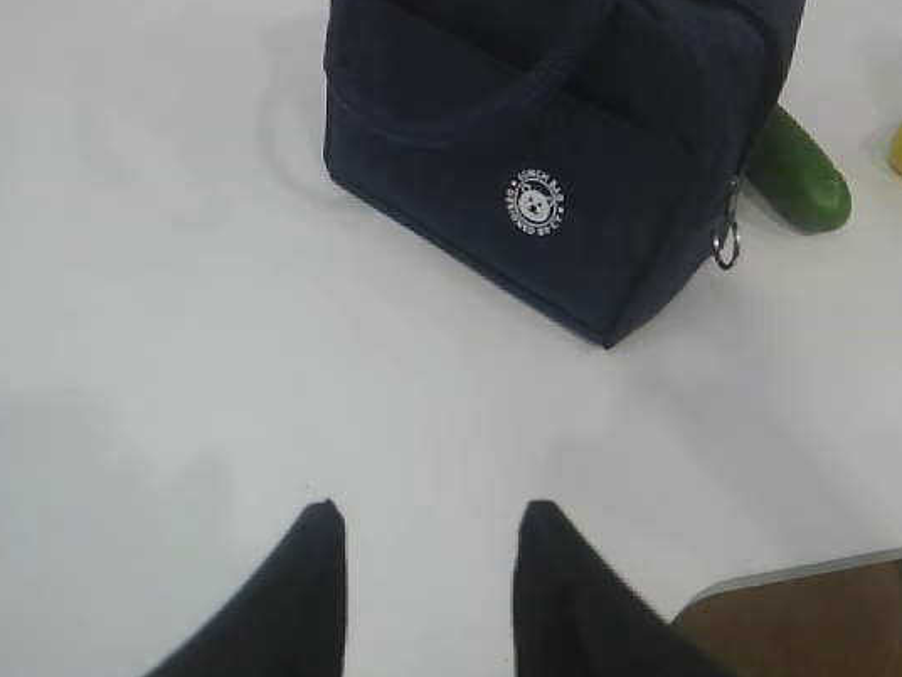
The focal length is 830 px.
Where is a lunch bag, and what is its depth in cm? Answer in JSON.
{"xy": [554, 122], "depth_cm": 37.4}
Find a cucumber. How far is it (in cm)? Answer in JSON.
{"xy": [790, 167], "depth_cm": 50.2}
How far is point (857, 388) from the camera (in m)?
0.439
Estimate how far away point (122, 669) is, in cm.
33.7
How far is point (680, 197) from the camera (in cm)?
37.2
